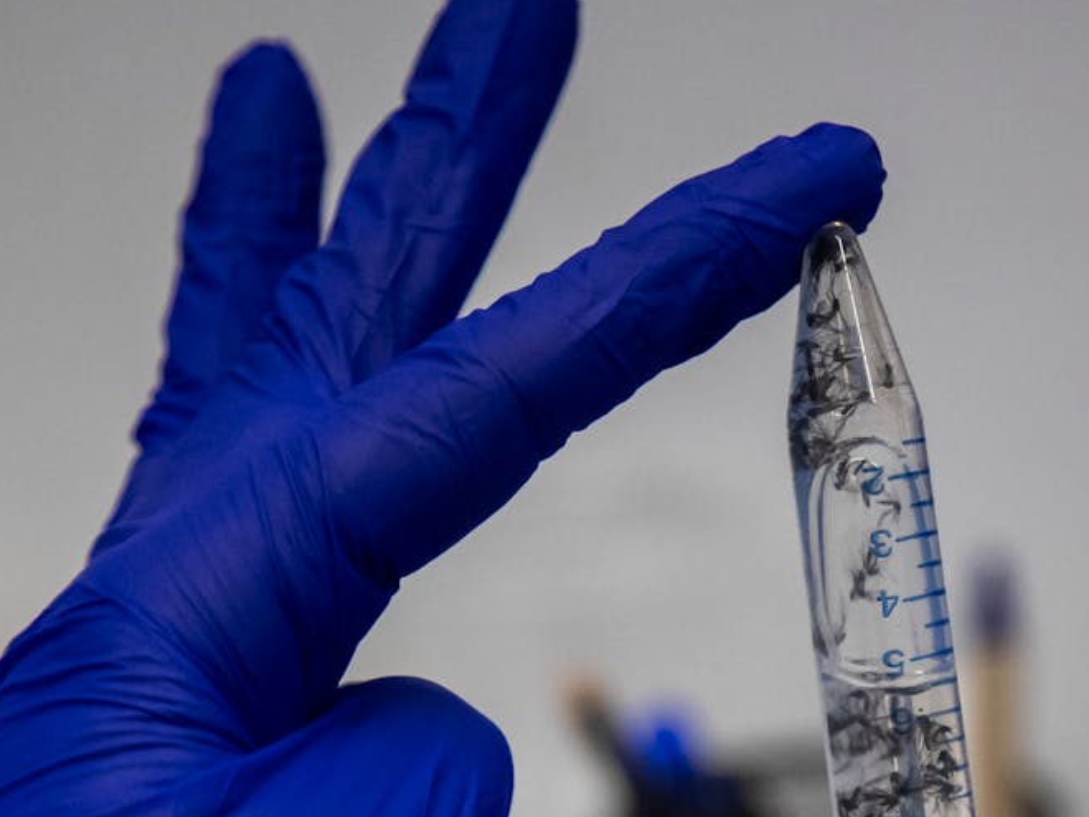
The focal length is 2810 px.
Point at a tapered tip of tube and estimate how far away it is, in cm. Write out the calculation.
Pixel: (842, 325)
Edges: (830, 223), (850, 405)
Span in the image = sqrt((850 - 830)^2 + (405 - 223)^2) = 183 px
True span: about 2.0 cm
Distance from the camera = focal length * true span / span in the image = 2810 * 2.0 / 183 = 30.7 cm
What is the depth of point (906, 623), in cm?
32.1
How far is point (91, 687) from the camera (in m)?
0.314
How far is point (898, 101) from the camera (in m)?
0.534
